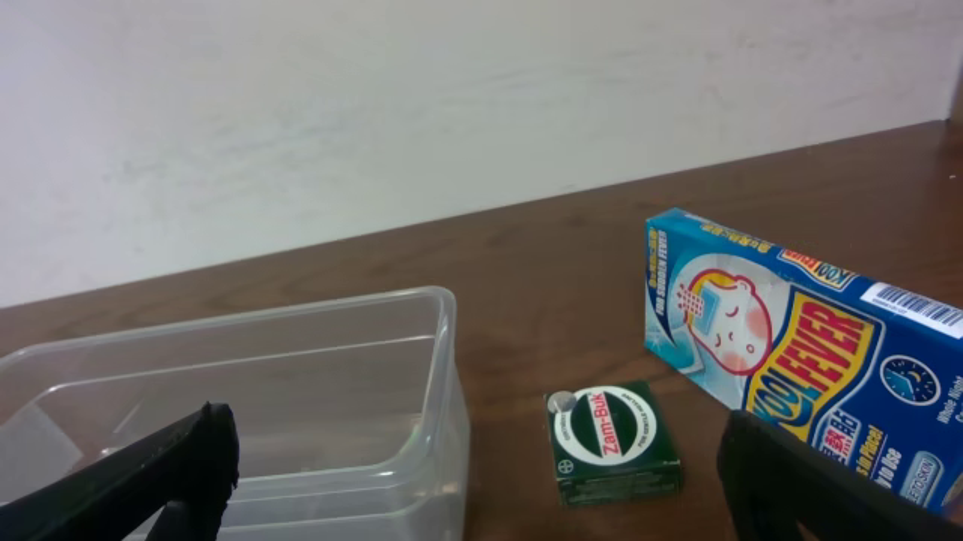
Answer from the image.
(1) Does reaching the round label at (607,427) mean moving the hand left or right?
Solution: right
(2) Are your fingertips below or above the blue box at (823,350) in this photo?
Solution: below
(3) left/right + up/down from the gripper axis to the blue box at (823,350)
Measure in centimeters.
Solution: right by 16.1 centimeters and down by 5.7 centimeters
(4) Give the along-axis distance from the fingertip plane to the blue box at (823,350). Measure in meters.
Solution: 0.118 meters
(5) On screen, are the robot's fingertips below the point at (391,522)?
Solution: no
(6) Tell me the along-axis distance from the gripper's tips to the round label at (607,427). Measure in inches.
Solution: 5.4 inches
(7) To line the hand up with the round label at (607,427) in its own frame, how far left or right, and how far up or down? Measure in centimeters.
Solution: right by 7.1 centimeters and down by 12.1 centimeters
